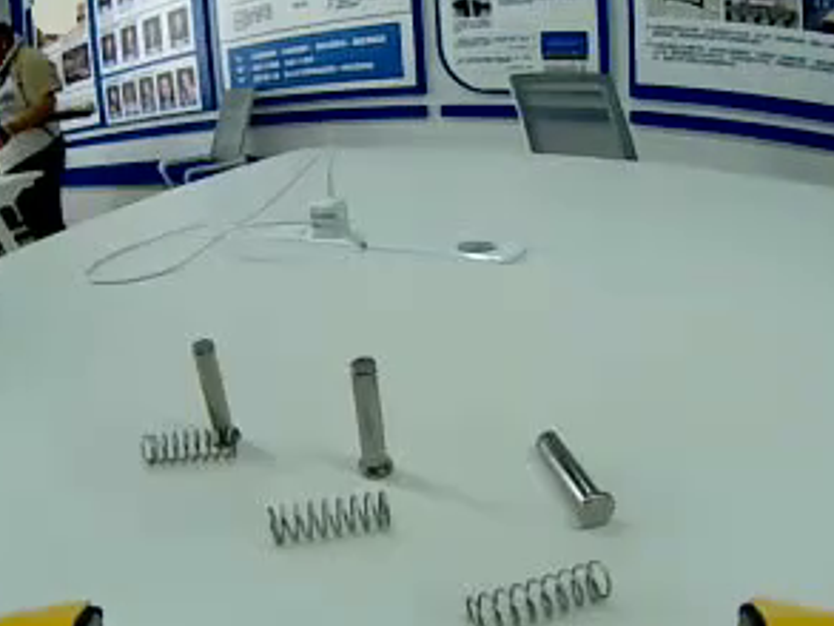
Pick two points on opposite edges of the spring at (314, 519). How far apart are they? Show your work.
Physical size ≈ 5.3 cm
Opposite edges: (268, 527), (389, 508)
Size in pixels = √((389 - 268)² + (527 - 508)²) = 122 px
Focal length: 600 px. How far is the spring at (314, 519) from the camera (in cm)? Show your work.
Depth = focal length · physical size / size in pixels = 600 · 5.3 / 122 = 26.1 cm
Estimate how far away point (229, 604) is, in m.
0.20
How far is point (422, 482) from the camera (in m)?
0.27
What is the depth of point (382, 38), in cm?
232.5
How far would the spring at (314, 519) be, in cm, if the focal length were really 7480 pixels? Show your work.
Depth = focal length · physical size / size in pixels = 7480 · 5.3 / 122 = 325.0 cm
